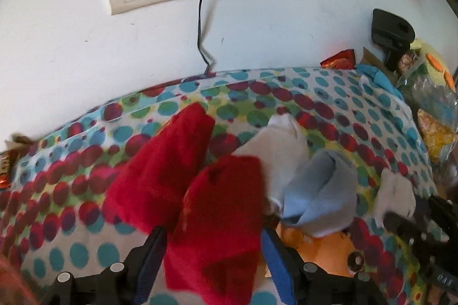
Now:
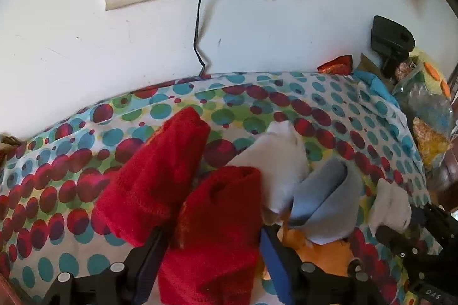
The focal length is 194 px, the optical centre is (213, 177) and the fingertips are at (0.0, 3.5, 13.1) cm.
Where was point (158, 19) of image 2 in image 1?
[162, 21]
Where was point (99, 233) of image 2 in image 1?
[110, 222]
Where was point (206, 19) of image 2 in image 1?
[208, 19]
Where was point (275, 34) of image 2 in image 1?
[276, 31]
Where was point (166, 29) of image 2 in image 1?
[170, 30]
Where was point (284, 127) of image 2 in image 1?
[285, 119]
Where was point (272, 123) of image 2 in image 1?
[274, 116]
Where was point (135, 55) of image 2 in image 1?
[141, 56]
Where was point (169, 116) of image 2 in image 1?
[176, 112]
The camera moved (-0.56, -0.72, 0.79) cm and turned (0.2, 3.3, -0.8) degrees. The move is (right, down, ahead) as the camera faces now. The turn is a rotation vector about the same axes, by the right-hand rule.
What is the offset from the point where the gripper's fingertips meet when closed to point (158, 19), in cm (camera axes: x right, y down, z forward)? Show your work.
In image 1: (162, 21)
Lens distortion: too large to triangulate
Estimated depth ≈ 13.9 cm
Right of the camera ≈ -5.4 cm
Down from the camera ≈ -15.8 cm
From the fingertips = (right, down, depth) - fingertips = (-5.4, -15.8, 13.9) - (0.0, 3.5, 13.1) = (-5.4, -19.3, 0.8) cm
Between the fingers? no
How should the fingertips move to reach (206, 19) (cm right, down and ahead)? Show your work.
In image 1: (208, 19)
Lens distortion: too large to triangulate
Estimated depth ≈ 15.4 cm
Right of the camera ≈ -0.7 cm
Down from the camera ≈ -16.7 cm
From the fingertips = (right, down, depth) - fingertips = (-0.7, -16.7, 15.4) - (0.0, 3.5, 13.1) = (-0.7, -20.2, 2.3) cm
Between the fingers? no
